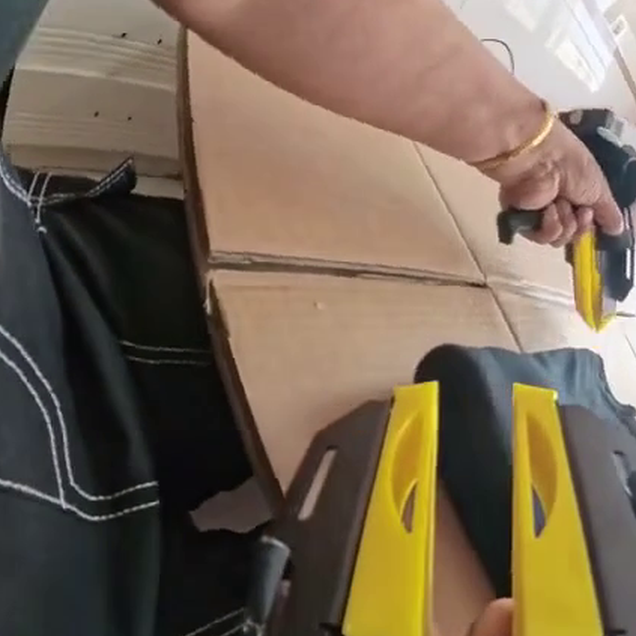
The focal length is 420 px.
the spot at pixel <396, 345> distance from lens: 37.8 cm
more remote of the spot at pixel <221, 248> and the spot at pixel <355, 208>: the spot at pixel <355, 208>
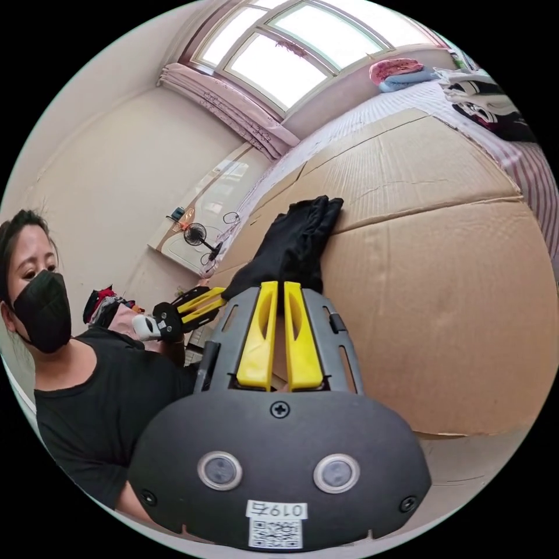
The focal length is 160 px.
the spot at pixel <270, 172> distance from lens: 227.8 cm
more remote of the spot at pixel <205, 414> and the spot at pixel <417, 308>: the spot at pixel <417, 308>
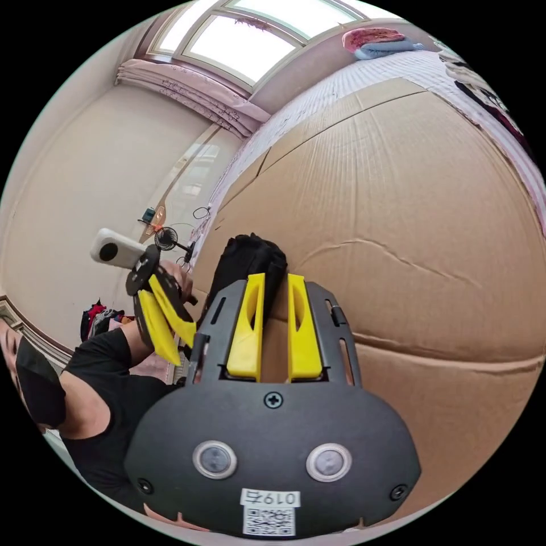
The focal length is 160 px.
the spot at pixel <191, 148> distance from lens: 189.0 cm
more remote of the spot at pixel <344, 169> and the spot at pixel <388, 204>: the spot at pixel <344, 169>
